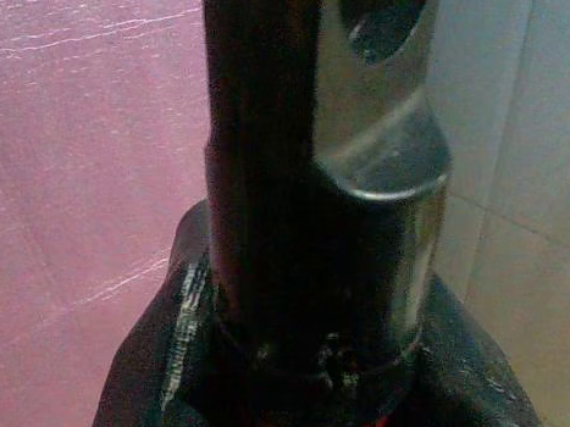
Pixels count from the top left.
(1) Given point (502,144) and point (165,89), return the one closer to the camera.
Solution: Point (165,89).
(2) Given point (125,153) and point (447,376), return the one closer to the camera.
Solution: Point (447,376).
(3) Given point (516,29) and point (11,373), return the one closer to the camera.
Solution: Point (11,373).
(4) Q: distance between point (447,376) and point (502,144) (cm)?
Solution: Approximately 45.2 cm.
